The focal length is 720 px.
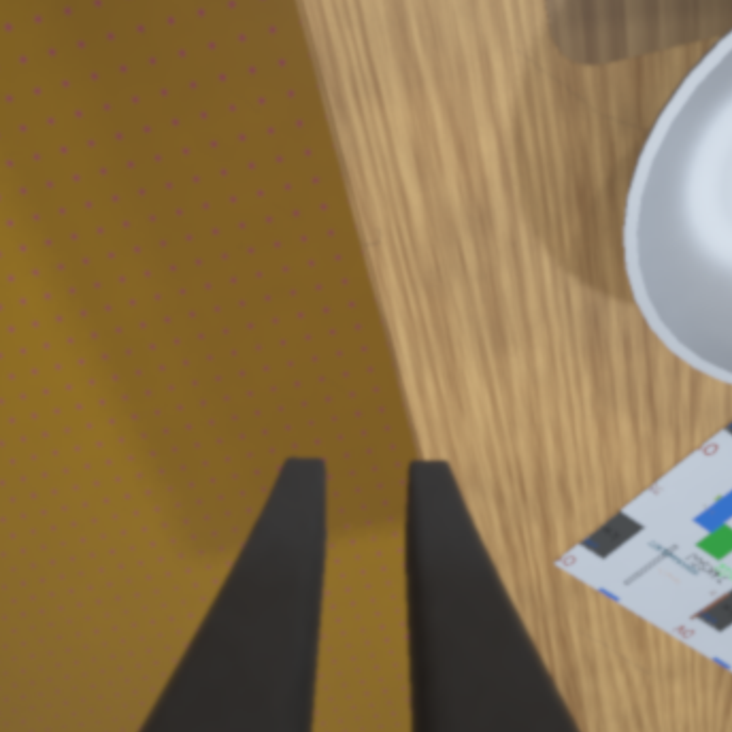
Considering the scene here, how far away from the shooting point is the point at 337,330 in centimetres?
92.5

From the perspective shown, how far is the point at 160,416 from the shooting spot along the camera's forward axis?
1001 millimetres

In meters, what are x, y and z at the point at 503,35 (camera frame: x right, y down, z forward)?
(0.035, -0.084, 0.176)

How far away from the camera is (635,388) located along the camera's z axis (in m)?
0.234

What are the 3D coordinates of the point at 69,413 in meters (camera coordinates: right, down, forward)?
(-0.409, 0.065, 1.001)

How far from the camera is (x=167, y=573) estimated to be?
46.04 inches

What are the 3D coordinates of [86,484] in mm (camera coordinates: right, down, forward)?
(-409, 171, 1070)

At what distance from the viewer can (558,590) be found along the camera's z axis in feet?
0.939

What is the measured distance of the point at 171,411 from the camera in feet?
3.271

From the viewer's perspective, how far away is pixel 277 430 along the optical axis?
101.3cm

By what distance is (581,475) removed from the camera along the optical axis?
255 mm

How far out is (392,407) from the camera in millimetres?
990
